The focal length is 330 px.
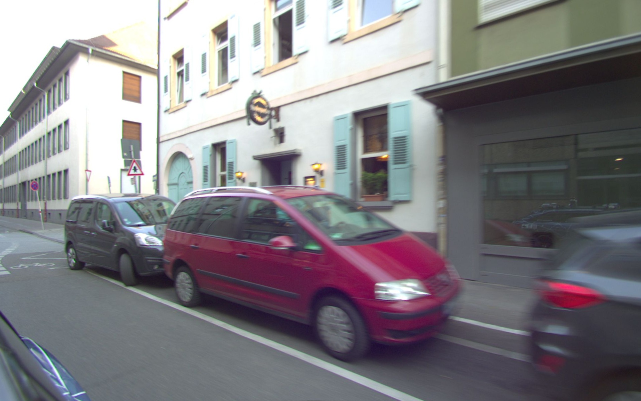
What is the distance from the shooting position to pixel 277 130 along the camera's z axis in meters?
9.39

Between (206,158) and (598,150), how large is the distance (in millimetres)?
11461

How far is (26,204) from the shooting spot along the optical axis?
1346 inches

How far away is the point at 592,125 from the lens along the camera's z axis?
186 inches

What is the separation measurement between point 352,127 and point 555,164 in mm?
6177

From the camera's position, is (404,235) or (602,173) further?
(602,173)

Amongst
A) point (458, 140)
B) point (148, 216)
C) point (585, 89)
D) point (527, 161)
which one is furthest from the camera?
point (527, 161)

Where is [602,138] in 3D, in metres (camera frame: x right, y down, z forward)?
(7.52, -1.54, 8.72)

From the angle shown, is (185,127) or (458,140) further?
(185,127)

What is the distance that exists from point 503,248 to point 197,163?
9.97 meters

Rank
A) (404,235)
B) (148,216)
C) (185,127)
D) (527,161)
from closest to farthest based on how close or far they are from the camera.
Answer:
(404,235)
(148,216)
(527,161)
(185,127)

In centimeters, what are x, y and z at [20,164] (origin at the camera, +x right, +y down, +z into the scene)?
(-3242, -376, 3662)

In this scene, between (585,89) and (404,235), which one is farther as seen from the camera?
(585,89)

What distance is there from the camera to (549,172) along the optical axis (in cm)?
939

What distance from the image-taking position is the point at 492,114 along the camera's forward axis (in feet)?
18.2

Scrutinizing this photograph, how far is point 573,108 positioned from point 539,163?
213 inches

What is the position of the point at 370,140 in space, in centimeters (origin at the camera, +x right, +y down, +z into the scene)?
(131, -136, 795)

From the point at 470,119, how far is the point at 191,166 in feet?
31.8

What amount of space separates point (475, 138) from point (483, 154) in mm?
295

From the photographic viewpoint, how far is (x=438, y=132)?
6.24 metres

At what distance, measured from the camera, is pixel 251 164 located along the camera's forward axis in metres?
9.93

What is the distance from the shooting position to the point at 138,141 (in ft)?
81.6

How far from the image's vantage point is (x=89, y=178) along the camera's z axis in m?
20.2
